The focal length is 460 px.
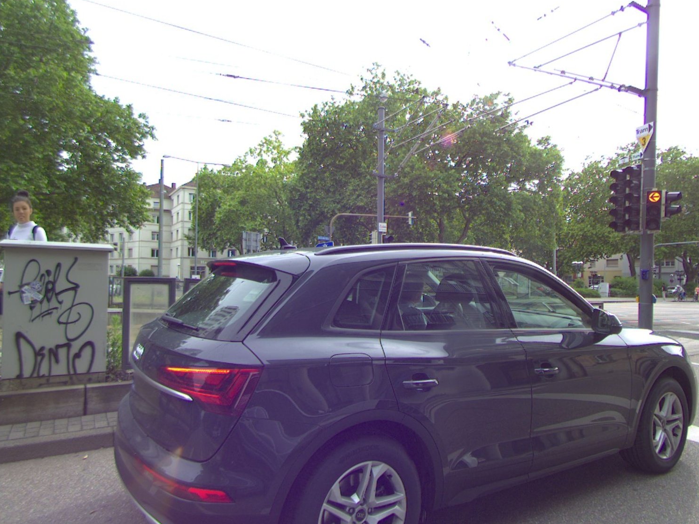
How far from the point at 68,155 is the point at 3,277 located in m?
34.3

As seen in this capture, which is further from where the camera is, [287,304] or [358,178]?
[358,178]

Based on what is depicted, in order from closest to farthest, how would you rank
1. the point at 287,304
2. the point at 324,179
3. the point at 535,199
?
the point at 287,304
the point at 535,199
the point at 324,179

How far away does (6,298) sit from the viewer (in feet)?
12.7

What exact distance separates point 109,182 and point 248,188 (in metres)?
25.1

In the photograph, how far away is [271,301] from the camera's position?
2159 mm

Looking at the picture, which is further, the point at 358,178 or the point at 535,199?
the point at 358,178

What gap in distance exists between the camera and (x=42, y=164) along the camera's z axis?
28.2 m

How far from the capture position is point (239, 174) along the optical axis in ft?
207

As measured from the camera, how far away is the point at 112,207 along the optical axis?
3138 centimetres

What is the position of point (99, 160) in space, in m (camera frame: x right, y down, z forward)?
(-16.51, -6.40, 30.24)

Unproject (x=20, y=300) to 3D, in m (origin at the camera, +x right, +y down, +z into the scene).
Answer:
(-2.82, 0.31, 3.90)

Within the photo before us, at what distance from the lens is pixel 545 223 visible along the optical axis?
4375cm

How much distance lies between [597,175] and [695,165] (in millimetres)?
18485

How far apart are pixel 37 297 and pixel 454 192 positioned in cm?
3621

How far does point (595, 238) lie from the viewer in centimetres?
7348

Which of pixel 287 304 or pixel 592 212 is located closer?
pixel 287 304

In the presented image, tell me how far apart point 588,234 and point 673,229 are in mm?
12367

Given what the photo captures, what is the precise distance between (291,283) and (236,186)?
6579 centimetres

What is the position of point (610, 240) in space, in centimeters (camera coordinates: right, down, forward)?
(4369, -340, 7873)

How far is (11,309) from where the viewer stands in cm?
387

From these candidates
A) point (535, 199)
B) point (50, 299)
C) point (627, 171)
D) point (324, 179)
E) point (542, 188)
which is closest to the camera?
point (50, 299)

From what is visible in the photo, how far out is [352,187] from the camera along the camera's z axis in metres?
44.3
